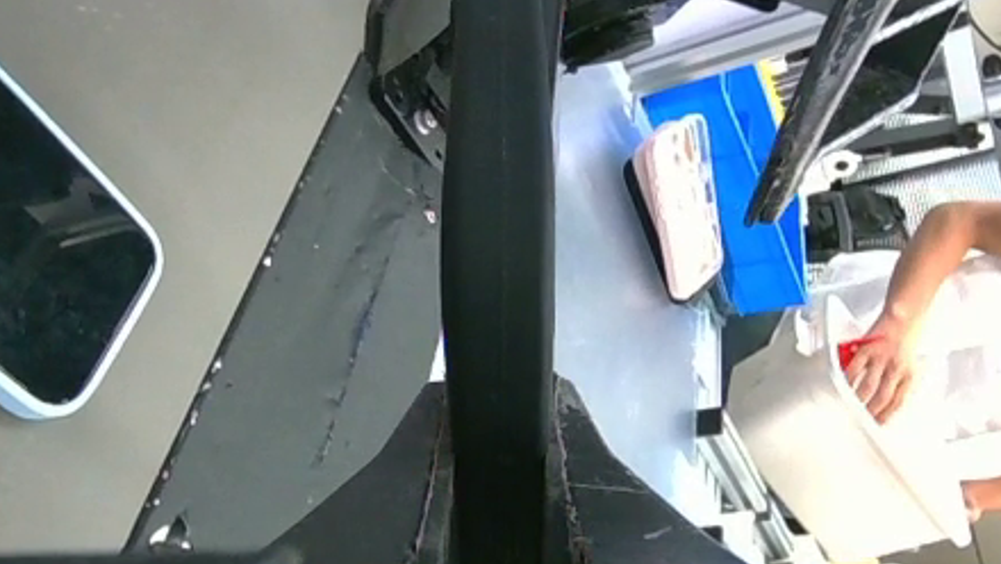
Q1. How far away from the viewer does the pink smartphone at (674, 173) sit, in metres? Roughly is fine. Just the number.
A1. 0.80

